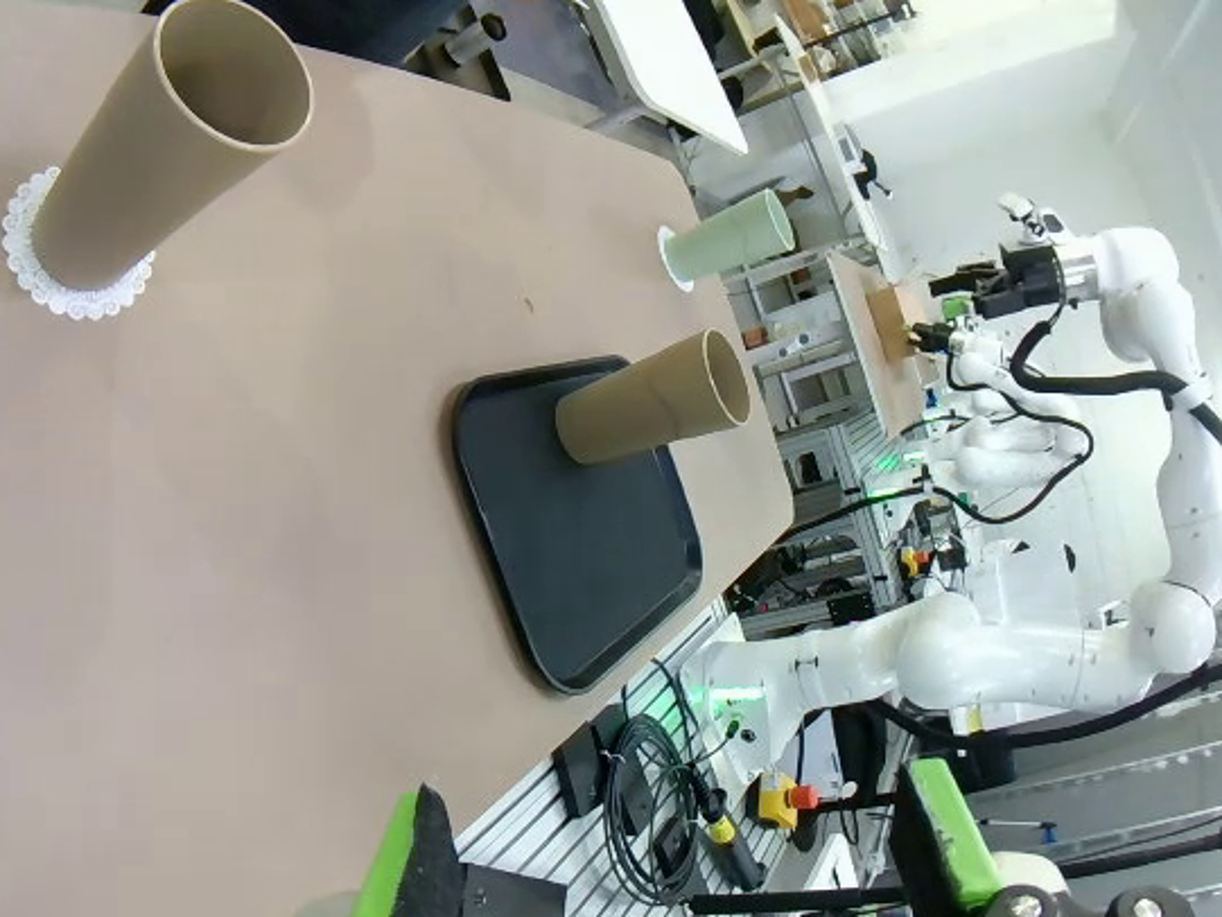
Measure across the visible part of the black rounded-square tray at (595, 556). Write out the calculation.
Actual size ~ 26.5 cm
Opposite edges: (529, 371), (631, 648)
Apparent size = sqrt((631 - 529)**2 + (648 - 371)**2) = 295 px
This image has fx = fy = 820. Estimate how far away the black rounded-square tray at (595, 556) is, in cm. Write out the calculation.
Distance = focal length * actual size / apparent size = 820 * 26.5 / 295 = 73.7 cm
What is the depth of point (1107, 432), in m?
3.986
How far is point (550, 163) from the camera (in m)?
0.830
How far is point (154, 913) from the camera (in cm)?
32.7
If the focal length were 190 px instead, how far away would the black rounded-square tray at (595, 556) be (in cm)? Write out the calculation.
Distance = focal length * actual size / apparent size = 190 * 26.5 / 295 = 17.1 cm
